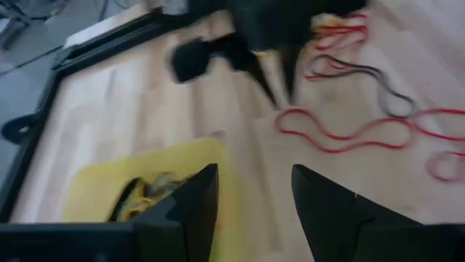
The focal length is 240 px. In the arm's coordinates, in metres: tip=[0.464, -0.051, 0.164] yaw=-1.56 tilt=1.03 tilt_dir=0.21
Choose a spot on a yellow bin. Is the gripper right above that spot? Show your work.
Yellow bin: pixel (95, 191)
Where the gripper would land: (294, 243)
Gap right in the image ≈ -0.225 m
Gap up in the image ≈ 0.065 m
Image right, in the arm's axes = (cos(yaw), sin(yaw)) = (cos(-1.56), sin(-1.56)) = (0.011, -1.000)
Image up, in the arm's axes = (-sin(yaw), cos(yaw)) = (1.000, 0.011)
Move = gap right × image right + gap up × image up = -0.225 × (0.011, -1.000) + 0.065 × (1.000, 0.011) = (0.063, 0.226) m
New position = tip + move = (0.464, -0.051) + (0.063, 0.226) = (0.527, 0.175) m
Length of the move = √(0.063² + 0.226²) = 0.235 m
Lined up (within 0.02 m)? 0.235 ≥ 0.02, so no
